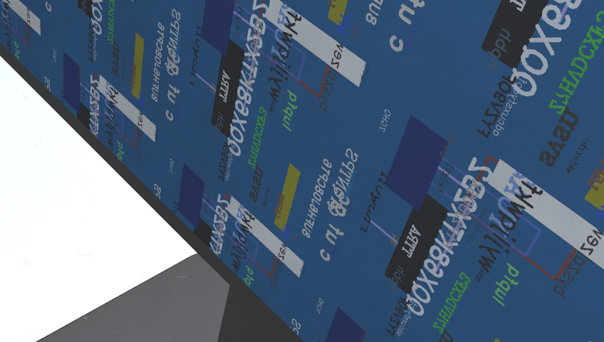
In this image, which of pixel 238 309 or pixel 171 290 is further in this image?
pixel 171 290

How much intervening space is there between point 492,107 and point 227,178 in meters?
0.140

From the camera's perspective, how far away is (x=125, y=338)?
17.68 inches

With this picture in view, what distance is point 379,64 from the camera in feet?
0.786

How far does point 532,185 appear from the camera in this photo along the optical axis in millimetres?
216

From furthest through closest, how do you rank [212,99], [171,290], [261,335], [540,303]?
[171,290] > [261,335] > [212,99] > [540,303]

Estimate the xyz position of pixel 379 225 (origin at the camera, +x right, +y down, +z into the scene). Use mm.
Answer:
(27, 19, 268)

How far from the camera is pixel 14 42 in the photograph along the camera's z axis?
0.425 m

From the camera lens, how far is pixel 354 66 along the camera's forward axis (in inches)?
9.76

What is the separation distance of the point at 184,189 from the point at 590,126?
20.4cm

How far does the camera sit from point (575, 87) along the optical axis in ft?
0.641

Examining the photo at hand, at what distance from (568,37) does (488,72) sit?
2.6 centimetres

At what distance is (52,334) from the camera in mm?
441

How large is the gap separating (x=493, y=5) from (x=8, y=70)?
50.9 cm

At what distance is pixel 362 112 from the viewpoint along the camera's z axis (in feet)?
0.829

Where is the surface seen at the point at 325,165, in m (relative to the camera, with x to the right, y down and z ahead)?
(0.009, -0.002, 0.276)

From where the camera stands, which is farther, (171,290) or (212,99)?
(171,290)

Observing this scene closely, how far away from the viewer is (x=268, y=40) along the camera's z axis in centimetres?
27.3

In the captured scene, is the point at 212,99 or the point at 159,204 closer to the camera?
the point at 212,99

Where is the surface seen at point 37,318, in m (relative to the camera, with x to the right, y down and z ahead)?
(-0.158, 0.088, 0.459)

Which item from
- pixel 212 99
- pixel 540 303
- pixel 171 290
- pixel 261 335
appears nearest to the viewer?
pixel 540 303

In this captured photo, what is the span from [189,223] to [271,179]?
76mm

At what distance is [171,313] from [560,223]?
0.305 metres
